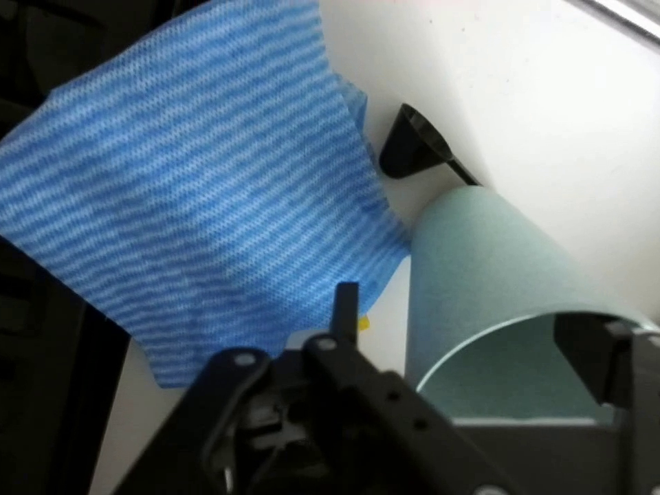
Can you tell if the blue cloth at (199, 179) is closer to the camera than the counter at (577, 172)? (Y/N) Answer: Y
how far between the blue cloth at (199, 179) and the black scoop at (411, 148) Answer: 0.106 metres
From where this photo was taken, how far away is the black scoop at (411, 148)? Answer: 0.248 metres
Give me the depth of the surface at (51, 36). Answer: 0.238 metres
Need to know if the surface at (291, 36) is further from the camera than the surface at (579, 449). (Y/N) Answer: Y
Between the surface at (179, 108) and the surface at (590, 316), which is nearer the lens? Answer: The surface at (590, 316)
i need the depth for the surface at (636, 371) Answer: 0.099 metres
